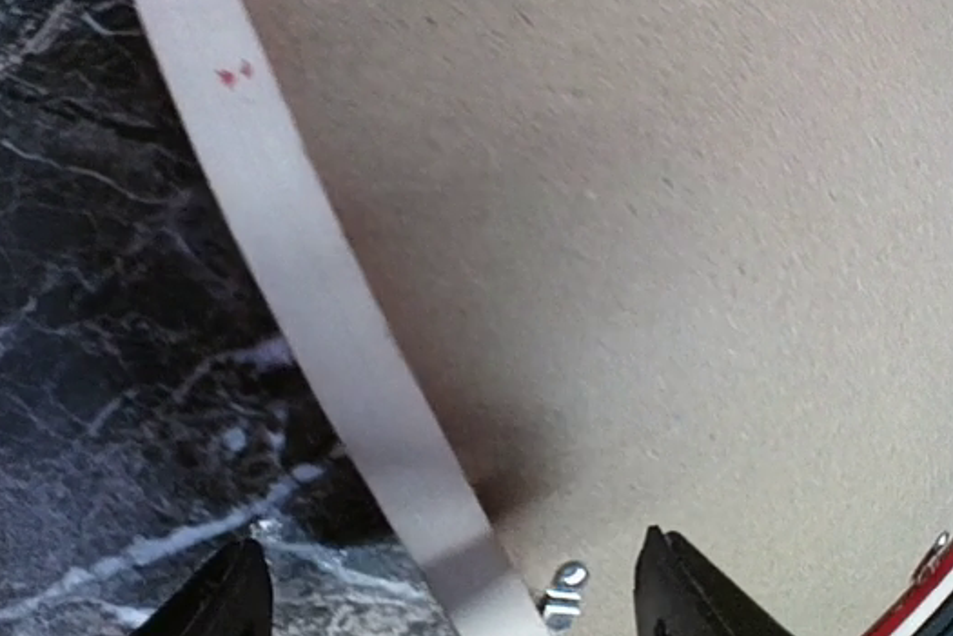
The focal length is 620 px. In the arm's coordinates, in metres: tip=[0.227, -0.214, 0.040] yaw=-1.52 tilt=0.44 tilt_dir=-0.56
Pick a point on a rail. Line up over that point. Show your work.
Rail: pixel (265, 186)
Where the gripper would land: (440, 544)
Offset right in the picture ≈ -0.026 m
Offset up in the picture ≈ 0.062 m
Picture right, in the arm's axes = (cos(yaw), sin(yaw)) = (cos(-1.52), sin(-1.52)) = (0.051, -0.999)
Picture up, in the arm's axes = (-sin(yaw), cos(yaw)) = (0.999, 0.051)
Move = offset right × picture right + offset up × picture up = -0.026 × (0.051, -0.999) + 0.062 × (0.999, 0.051) = (0.061, 0.029) m
New position = tip + move = (0.227, -0.214) + (0.061, 0.029) = (0.288, -0.185) m
Length of the move = √(0.061² + 0.029²) = 0.068 m
Lined up already (within 0.02 m)? 0.068 ≥ 0.02, so no
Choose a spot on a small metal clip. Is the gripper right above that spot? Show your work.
Small metal clip: pixel (565, 589)
Where the gripper would land: (440, 544)
Offset right in the picture ≈ 0.030 m
Offset up in the picture ≈ -0.024 m
Picture right, in the arm's axes = (cos(yaw), sin(yaw)) = (cos(-1.52), sin(-1.52)) = (0.051, -0.999)
Picture up, in the arm's axes = (-sin(yaw), cos(yaw)) = (0.999, 0.051)
Move = offset right × picture right + offset up × picture up = 0.030 × (0.051, -0.999) + (-0.024) × (0.999, 0.051) = (-0.022, -0.031) m
New position = tip + move = (0.227, -0.214) + (-0.022, -0.031) = (0.205, -0.245) m
Length of the move = √((-0.022)² + (-0.031)²) = 0.038 m
Lined up (within 0.02 m)? 0.038 ≥ 0.02, so no
